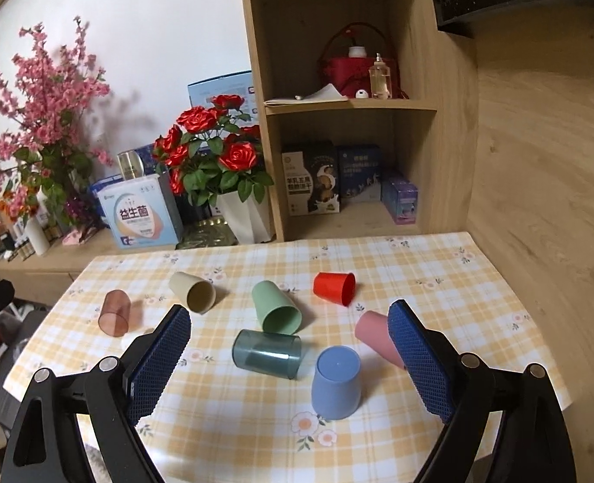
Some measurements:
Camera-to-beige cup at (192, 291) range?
52.4 centimeters
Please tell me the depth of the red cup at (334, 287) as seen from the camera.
48.1 centimeters
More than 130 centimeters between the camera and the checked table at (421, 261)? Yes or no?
No
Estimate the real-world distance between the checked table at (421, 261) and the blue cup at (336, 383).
42.5 centimeters
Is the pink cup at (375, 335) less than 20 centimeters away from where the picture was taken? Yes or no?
No
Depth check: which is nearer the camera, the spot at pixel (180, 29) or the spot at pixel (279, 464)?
The spot at pixel (279, 464)
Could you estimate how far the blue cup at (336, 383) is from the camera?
27.0 centimeters
